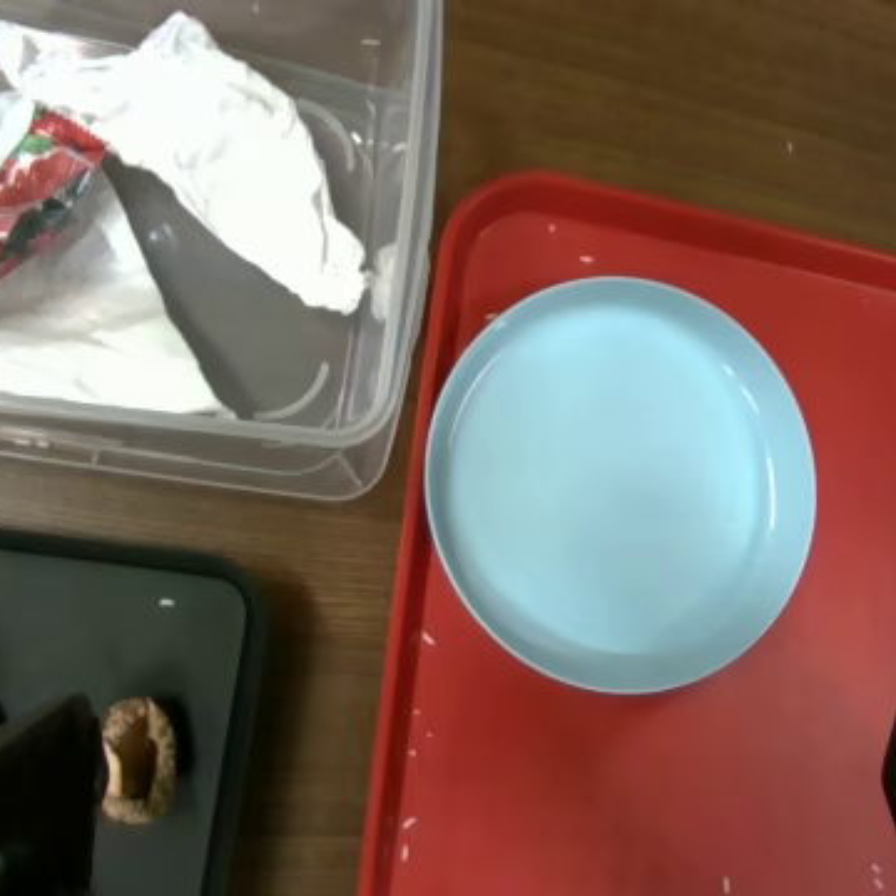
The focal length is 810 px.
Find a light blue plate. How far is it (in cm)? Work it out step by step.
Pixel: (618, 474)
Edge pixels: (620, 280), (620, 693)
Size in the image = 693 - 280 = 413 px
Physical size ≈ 18.6 cm
Distance from the camera = focal length · physical size / size in the image = 810 · 18.6 / 413 = 36.5 cm
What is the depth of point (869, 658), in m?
0.399
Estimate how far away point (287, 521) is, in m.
0.342
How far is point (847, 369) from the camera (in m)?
0.417
